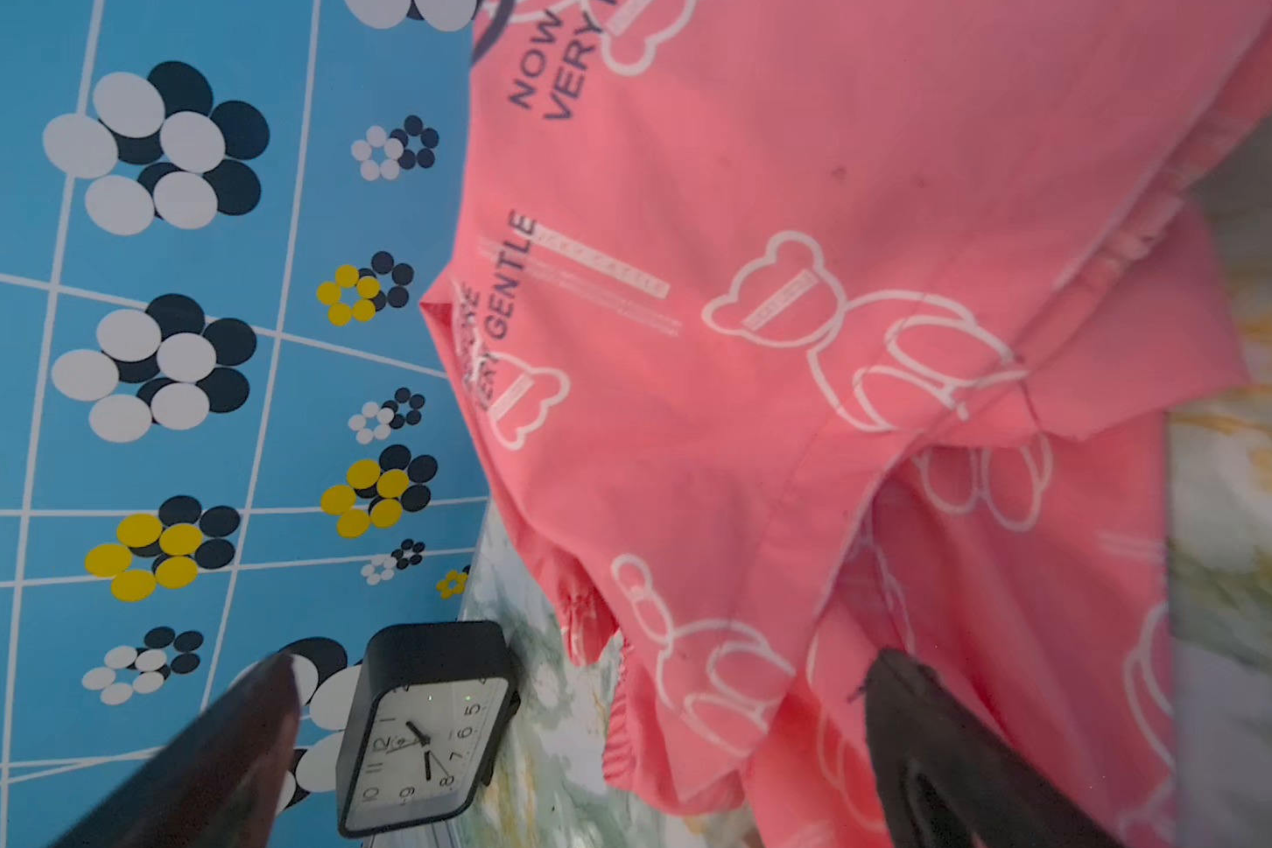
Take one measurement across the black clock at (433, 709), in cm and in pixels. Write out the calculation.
Real size ≈ 15.6 cm
Edge pixels: (402, 827), (456, 622)
Apparent size = √((456 − 402)² + (827 − 622)²) = 212 px
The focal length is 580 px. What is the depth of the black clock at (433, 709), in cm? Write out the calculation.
Distance from the camera = focal length × real size / apparent size = 580 × 15.6 / 212 = 42.7 cm
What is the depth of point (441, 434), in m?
0.548
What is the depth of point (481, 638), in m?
0.413
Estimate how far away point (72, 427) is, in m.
0.407
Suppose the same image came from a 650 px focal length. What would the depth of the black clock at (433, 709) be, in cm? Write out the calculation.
Distance from the camera = focal length × real size / apparent size = 650 × 15.6 / 212 = 47.8 cm
